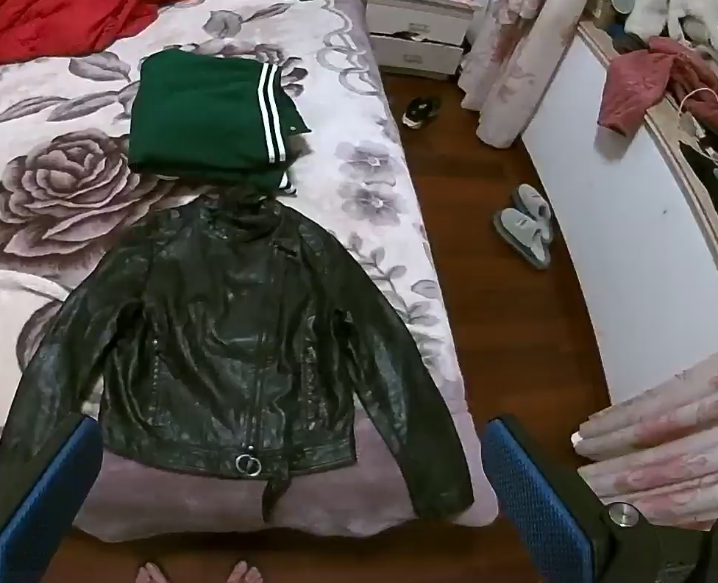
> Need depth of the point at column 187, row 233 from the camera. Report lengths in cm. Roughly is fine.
78 centimeters
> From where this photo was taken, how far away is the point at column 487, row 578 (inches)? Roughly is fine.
40 inches
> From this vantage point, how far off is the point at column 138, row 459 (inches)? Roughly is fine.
23 inches
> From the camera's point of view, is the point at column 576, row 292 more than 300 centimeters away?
No
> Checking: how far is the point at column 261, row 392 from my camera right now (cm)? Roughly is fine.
67 centimeters
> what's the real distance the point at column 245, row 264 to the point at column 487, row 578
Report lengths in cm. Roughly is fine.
102 centimeters
